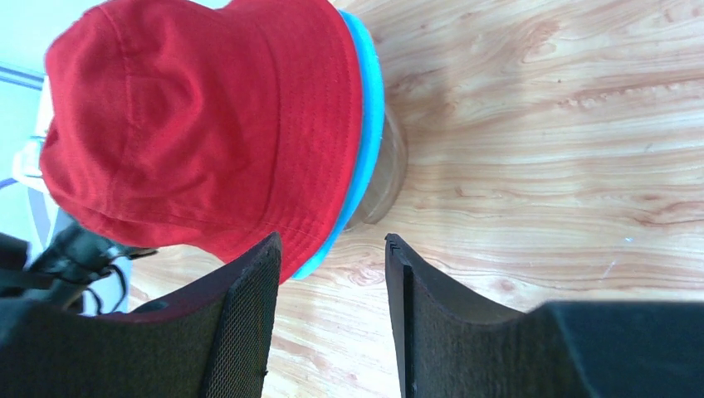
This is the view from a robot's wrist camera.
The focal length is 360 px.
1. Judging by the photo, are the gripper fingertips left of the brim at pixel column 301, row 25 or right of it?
Right
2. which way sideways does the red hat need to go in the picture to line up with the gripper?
Right
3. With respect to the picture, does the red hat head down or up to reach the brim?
Up
